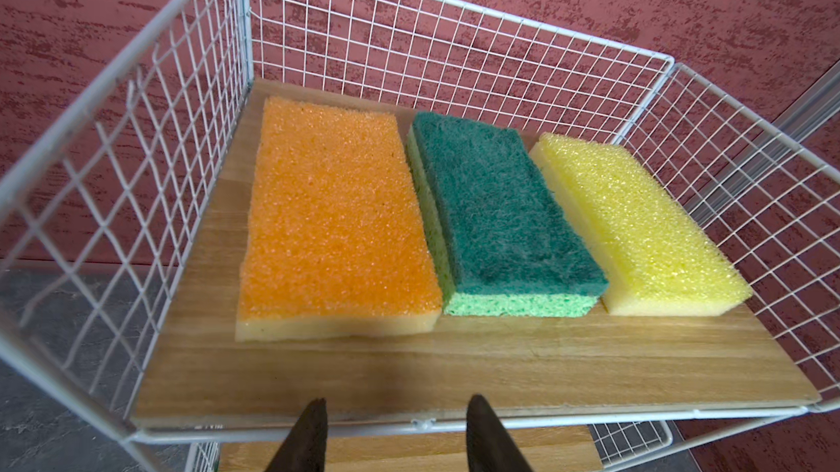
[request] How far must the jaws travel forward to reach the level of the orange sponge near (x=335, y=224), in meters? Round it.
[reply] ~0.06 m.
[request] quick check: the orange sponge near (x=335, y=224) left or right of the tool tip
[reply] Left.
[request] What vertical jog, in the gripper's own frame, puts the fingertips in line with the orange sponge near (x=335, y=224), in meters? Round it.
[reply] 0.03 m up.
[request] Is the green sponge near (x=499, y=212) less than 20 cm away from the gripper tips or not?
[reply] Yes.
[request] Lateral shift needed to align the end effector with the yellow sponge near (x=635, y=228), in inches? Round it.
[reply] 5 in to the right.
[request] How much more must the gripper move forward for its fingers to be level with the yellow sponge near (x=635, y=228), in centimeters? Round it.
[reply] ~9 cm.
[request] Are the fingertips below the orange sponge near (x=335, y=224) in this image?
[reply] Yes.
